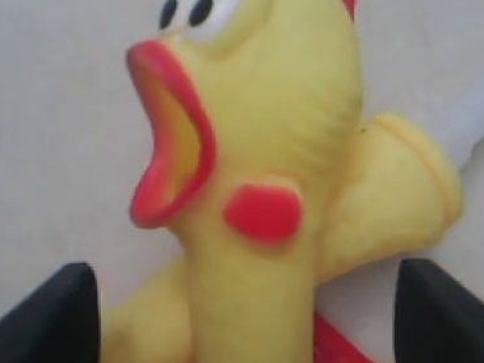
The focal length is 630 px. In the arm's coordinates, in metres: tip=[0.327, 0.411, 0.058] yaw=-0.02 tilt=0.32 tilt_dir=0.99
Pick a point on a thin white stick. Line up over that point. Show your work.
Thin white stick: pixel (473, 119)
Where the gripper would land: (246, 295)
Offset right in the picture ~ 0.085 m
Offset up in the picture ~ 0.034 m
Picture right, in the arm's axes = (cos(yaw), sin(yaw)) = (cos(-0.02), sin(-0.02)) = (1.000, -0.020)
Picture up, in the arm's axes = (-sin(yaw), cos(yaw)) = (0.020, 1.000)
Move = offset right * picture right + offset up * picture up = 0.085 * (1.000, -0.020) + 0.034 * (0.020, 1.000) = (0.086, 0.032) m
Target = tip + move = (0.327, 0.411) + (0.086, 0.032) = (0.413, 0.443) m
Length of the move = sqrt(0.086**2 + 0.032**2) = 0.092 m
Lined up already (within 0.02 m)? 0.092 >= 0.02, so no
